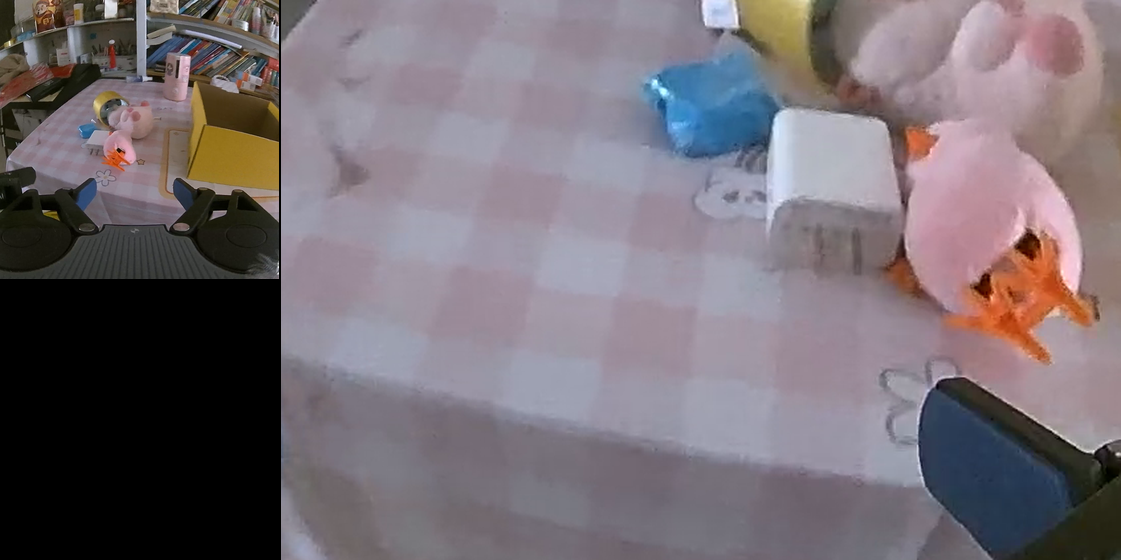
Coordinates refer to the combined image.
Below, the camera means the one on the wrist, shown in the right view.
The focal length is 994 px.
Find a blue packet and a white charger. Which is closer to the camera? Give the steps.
Blue packet: at (707, 106), depth ≈ 35.9 cm
White charger: at (832, 185), depth ≈ 32.0 cm
Compare the depths: 32.0 < 35.9
Closer: white charger
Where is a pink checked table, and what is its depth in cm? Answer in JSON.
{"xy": [468, 245], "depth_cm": 32.4}
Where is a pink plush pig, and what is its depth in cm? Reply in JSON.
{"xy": [991, 59], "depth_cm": 33.7}
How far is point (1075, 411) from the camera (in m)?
0.28
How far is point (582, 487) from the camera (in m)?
0.28
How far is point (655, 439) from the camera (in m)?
0.27
